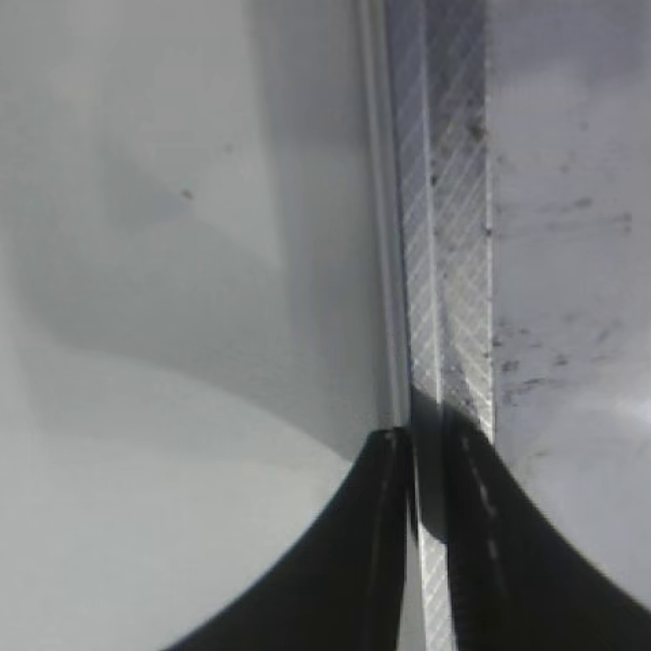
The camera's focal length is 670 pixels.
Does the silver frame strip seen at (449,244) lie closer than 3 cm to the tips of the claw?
no
